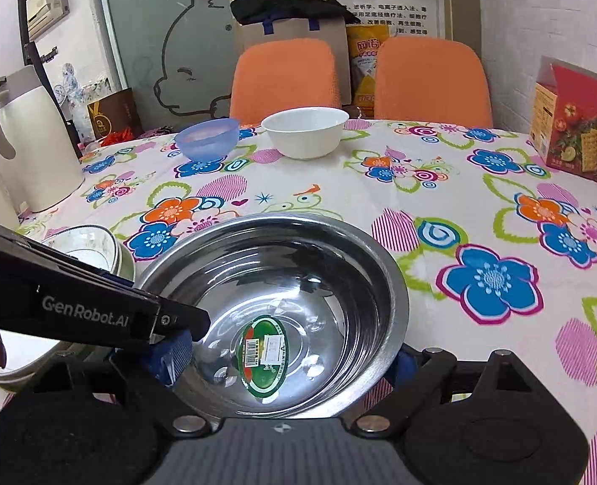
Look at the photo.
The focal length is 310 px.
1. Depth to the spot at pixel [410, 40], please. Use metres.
0.764
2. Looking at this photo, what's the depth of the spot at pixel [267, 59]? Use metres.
0.869
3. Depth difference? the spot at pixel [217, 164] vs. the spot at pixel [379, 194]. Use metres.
0.114
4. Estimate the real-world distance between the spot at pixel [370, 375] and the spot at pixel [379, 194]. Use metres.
0.243
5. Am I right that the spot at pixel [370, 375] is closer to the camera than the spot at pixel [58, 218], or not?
yes
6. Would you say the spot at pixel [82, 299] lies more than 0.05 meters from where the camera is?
yes
